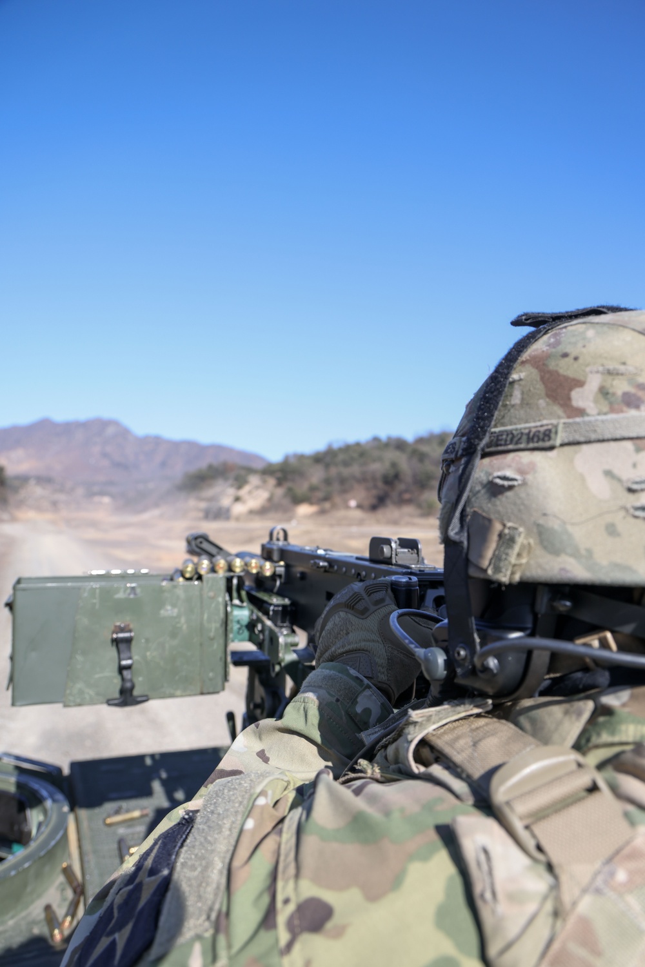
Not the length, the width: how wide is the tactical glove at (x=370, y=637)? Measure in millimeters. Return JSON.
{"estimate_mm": 105}
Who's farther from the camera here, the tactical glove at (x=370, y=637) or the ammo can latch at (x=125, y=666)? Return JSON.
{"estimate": "ammo can latch"}
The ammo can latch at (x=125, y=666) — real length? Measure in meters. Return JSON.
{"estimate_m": 0.13}
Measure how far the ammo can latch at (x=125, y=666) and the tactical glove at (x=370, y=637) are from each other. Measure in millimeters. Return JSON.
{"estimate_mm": 615}
